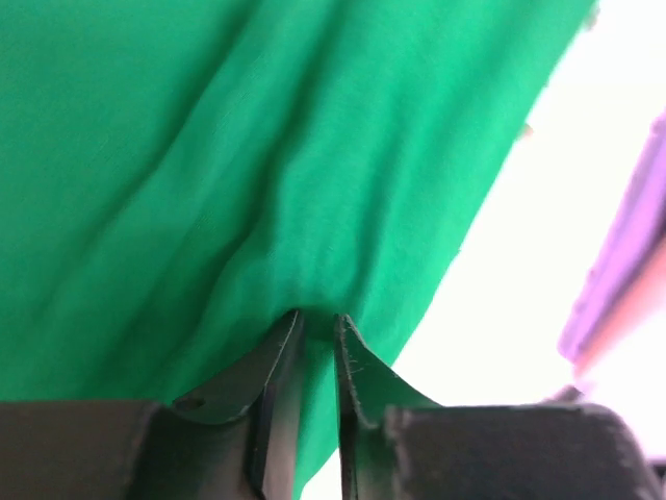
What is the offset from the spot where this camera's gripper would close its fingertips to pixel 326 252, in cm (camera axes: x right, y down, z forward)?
(0.3, -2.5, 0.0)

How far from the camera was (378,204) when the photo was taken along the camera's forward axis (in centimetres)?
15.4

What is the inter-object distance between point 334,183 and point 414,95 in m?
0.04

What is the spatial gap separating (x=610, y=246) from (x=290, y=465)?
35.7 cm

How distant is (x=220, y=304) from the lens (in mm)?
134

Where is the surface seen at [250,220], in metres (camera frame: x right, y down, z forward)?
(-0.030, -0.011, 0.138)

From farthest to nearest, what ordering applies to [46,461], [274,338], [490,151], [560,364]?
[560,364] → [490,151] → [274,338] → [46,461]

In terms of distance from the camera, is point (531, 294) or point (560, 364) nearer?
point (531, 294)

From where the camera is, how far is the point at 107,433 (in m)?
0.03

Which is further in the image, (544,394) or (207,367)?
(544,394)

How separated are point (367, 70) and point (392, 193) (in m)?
0.04

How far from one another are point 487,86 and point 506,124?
18 mm

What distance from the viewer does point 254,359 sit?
0.320 ft

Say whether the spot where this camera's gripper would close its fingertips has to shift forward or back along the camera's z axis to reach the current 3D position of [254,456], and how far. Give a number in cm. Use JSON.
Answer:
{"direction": "back", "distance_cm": 8.7}

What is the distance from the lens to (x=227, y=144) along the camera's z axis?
12.6cm

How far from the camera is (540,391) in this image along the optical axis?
41.6cm

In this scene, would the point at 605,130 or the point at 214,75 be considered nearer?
the point at 214,75

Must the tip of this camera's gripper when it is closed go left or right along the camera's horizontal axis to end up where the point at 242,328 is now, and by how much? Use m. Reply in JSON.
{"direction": "left", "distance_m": 0.025}

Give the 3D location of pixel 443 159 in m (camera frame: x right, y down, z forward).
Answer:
(0.041, -0.037, 0.161)

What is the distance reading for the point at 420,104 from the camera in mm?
151

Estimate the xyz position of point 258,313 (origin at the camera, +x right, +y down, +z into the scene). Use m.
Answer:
(-0.028, 0.021, 0.141)

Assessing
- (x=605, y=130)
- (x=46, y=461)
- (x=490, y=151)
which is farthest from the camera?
(x=605, y=130)

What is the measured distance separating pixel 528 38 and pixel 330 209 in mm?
108

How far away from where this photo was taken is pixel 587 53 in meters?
0.21

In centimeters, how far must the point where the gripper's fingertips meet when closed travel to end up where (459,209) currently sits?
7.5

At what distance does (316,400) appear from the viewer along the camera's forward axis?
0.16 metres

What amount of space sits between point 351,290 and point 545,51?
0.418 ft
